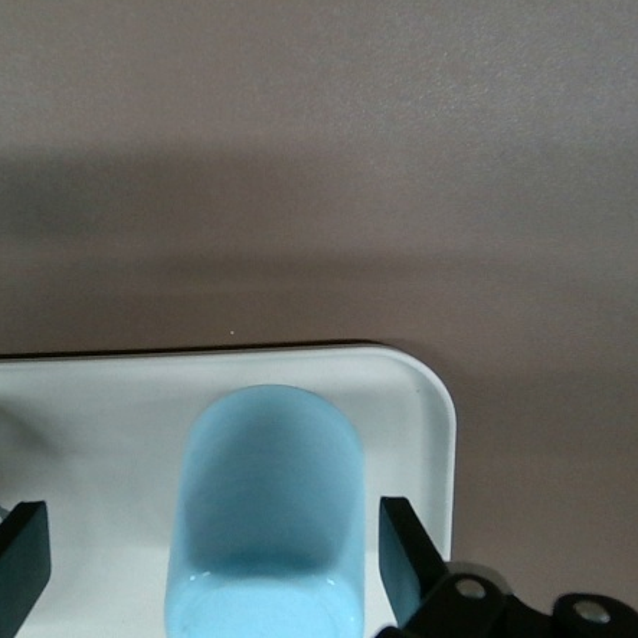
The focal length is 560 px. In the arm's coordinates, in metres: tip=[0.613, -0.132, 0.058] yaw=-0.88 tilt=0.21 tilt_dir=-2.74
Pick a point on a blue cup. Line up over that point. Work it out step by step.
Blue cup: pixel (271, 519)
Where the gripper would land: (217, 509)
Offset right in the image ≈ 0.016 m
Offset up in the image ≈ 0.004 m
Image right, in the arm's axes = (cos(yaw), sin(yaw)) = (cos(-0.88), sin(-0.88)) = (0.637, -0.771)
Image up, in the arm's axes = (-sin(yaw), cos(yaw)) = (0.771, 0.637)
Move = offset right × image right + offset up × image up = 0.016 × (0.637, -0.771) + 0.004 × (0.771, 0.637) = (0.013, -0.010) m
Target = tip + move = (0.613, -0.132) + (0.013, -0.010) = (0.626, -0.142) m
Distance to move = √(0.013² + (-0.010)²) = 0.016 m
Lined up already (within 0.02 m)? 0.016 < 0.02, so yes
